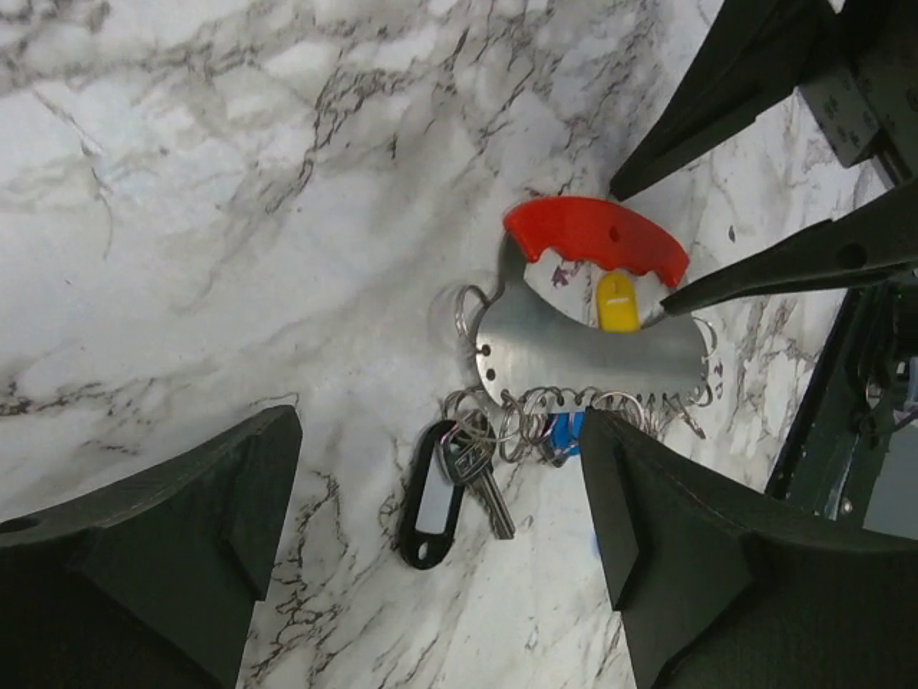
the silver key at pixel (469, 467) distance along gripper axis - 12 mm
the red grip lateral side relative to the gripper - right
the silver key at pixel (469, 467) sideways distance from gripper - right by 9 mm
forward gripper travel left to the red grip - 107 mm
